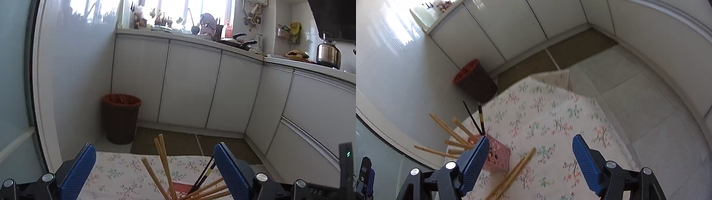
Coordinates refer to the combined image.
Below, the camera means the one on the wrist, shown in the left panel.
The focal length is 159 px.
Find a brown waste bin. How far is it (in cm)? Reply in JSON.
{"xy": [121, 118], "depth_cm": 96.8}
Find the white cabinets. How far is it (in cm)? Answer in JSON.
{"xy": [189, 83], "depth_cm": 115.8}
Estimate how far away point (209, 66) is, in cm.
110.8
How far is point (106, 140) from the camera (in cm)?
105.4
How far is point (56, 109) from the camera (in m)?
0.524
